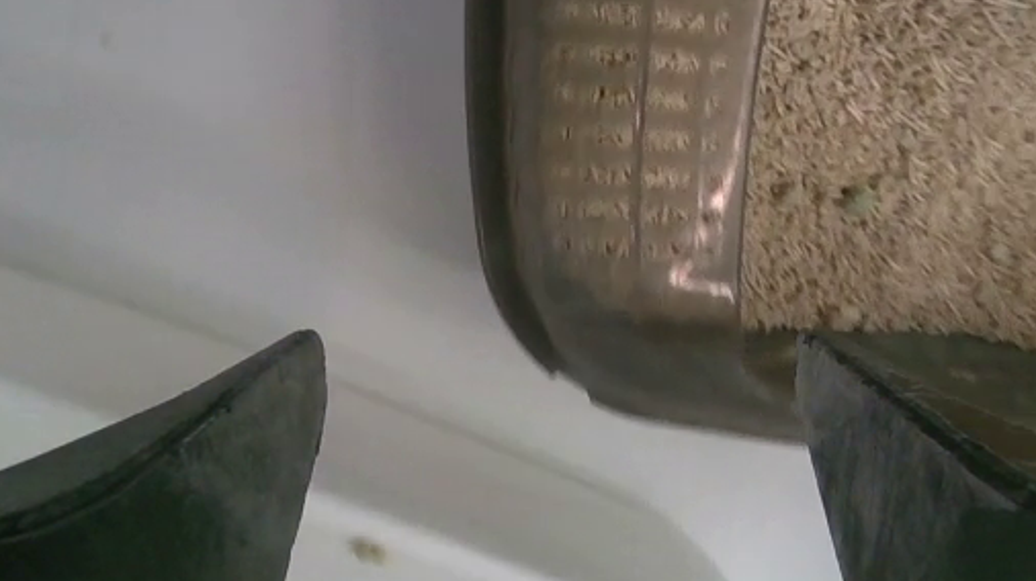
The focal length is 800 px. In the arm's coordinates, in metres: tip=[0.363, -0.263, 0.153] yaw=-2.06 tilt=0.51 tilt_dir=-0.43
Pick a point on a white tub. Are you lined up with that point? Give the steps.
White tub: pixel (527, 579)
Spot straight below the gripper: (569, 242)
Offset right in the picture ≈ -0.013 m
Offset up in the picture ≈ -0.102 m
Picture right, in the arm's axes = (cos(yaw), sin(yaw)) = (cos(-2.06), sin(-2.06)) = (-0.470, -0.883)
Picture up, in the arm's axes = (-sin(yaw), cos(yaw)) = (0.883, -0.470)
Move = offset right * picture right + offset up * picture up = -0.013 * (-0.470, -0.883) + (-0.102) * (0.883, -0.470) = (-0.084, 0.059) m
Goal = tip + move = (0.363, -0.263) + (-0.084, 0.059) = (0.279, -0.204) m
Length of the move = sqrt((-0.084)^2 + 0.059^2) = 0.103 m
Lined up (within 0.02 m)? 0.103 >= 0.02, so no
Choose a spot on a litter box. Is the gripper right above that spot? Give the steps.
Litter box: pixel (627, 66)
Spot straight below the gripper: (569, 242)
Offset right in the picture ≈ 0.014 m
Offset up in the picture ≈ 0.044 m
Picture right, in the arm's axes = (cos(yaw), sin(yaw)) = (cos(-2.06), sin(-2.06)) = (-0.470, -0.883)
Picture up, in the arm's axes = (-sin(yaw), cos(yaw)) = (0.883, -0.470)
Move = offset right * picture right + offset up * picture up = 0.014 * (-0.470, -0.883) + 0.044 * (0.883, -0.470) = (0.032, -0.033) m
Goal = tip + move = (0.363, -0.263) + (0.032, -0.033) = (0.395, -0.296) m
Length of the move = sqrt(0.032^2 + (-0.033)^2) = 0.046 m
Lined up (within 0.02 m)? 0.046 >= 0.02, so no
